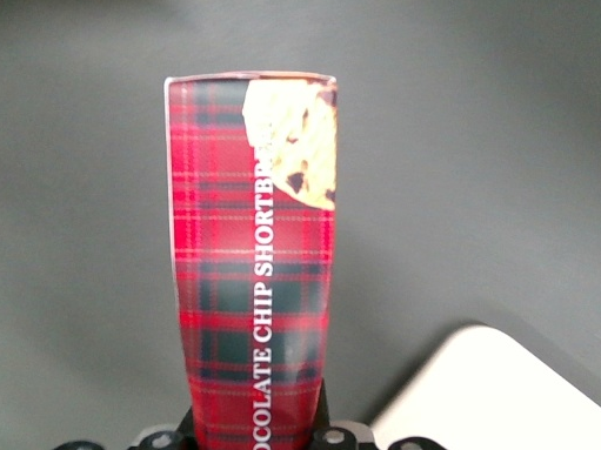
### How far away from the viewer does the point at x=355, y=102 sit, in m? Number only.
0.344

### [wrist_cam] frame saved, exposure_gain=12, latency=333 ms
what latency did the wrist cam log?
333 ms

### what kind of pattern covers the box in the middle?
red and dark tartan plaid

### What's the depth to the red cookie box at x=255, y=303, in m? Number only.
0.100

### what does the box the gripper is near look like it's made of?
it looks like thin, glossy printed cardboard.

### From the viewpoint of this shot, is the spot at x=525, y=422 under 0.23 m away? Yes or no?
no

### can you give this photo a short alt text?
shortbread box above a plain grey surface

